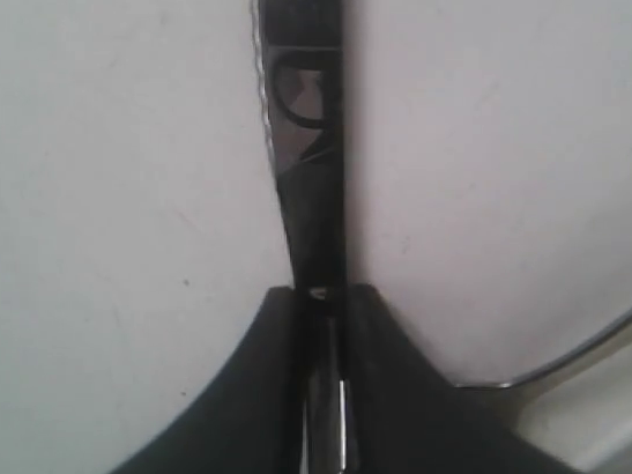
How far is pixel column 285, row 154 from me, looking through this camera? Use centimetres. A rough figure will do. Around 11 cm
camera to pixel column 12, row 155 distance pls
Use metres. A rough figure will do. Around 0.12 m
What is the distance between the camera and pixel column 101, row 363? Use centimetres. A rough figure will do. Around 13 cm
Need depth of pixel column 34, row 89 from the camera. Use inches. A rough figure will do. Around 5 in
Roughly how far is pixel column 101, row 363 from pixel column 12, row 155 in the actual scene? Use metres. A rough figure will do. Around 0.05 m
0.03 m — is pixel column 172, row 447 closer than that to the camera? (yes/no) No
